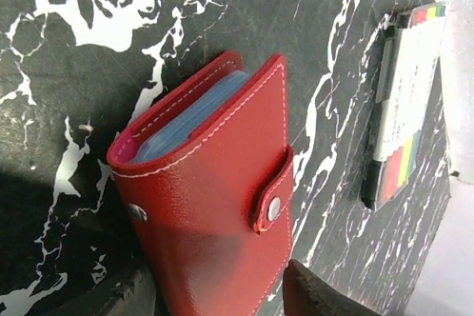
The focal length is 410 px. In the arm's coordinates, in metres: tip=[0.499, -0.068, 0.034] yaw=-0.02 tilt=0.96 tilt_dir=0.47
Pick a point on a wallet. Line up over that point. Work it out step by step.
Wallet: pixel (200, 157)
Spot straight below the gripper: (215, 265)
Error right in the picture ≈ -0.017 m
Error up in the picture ≈ 0.048 m
Picture right, in the arm's axes = (cos(yaw), sin(yaw)) = (cos(-0.02), sin(-0.02)) = (1.000, -0.020)
Picture up, in the arm's axes = (-sin(yaw), cos(yaw)) = (0.020, 1.000)
Move = error right × picture right + error up × picture up = -0.017 × (1.000, -0.020) + 0.048 × (0.020, 1.000) = (-0.016, 0.048) m
Target = tip + move = (0.499, -0.068) + (-0.016, 0.048) = (0.483, -0.020) m
Distance to move = √((-0.016)² + 0.048²) = 0.051 m
Lined up before the move (within 0.02 m)? 0.051 ≥ 0.02, so no
